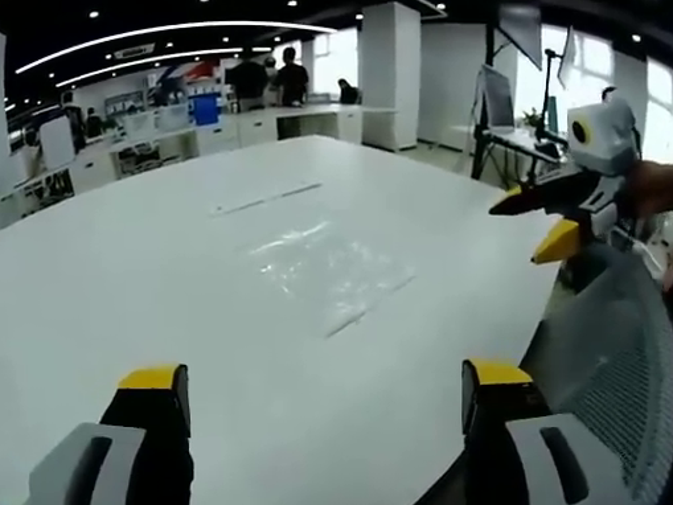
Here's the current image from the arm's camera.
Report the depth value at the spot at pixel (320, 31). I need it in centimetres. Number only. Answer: 477.5
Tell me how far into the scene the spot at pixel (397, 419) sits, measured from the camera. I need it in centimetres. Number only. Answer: 22.1
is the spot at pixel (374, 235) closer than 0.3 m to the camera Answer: no
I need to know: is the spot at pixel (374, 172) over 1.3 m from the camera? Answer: no
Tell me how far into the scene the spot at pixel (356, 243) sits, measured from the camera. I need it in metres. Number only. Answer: 0.472
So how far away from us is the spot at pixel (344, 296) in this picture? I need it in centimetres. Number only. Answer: 36.3
